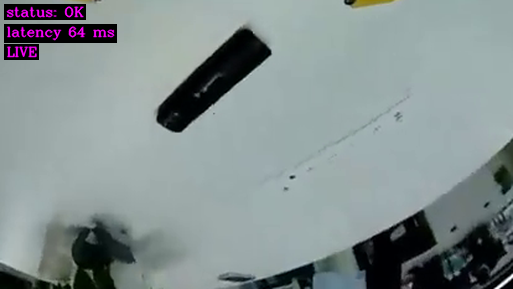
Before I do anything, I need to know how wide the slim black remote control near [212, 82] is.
4.0 cm

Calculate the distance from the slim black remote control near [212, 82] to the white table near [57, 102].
19.9 cm

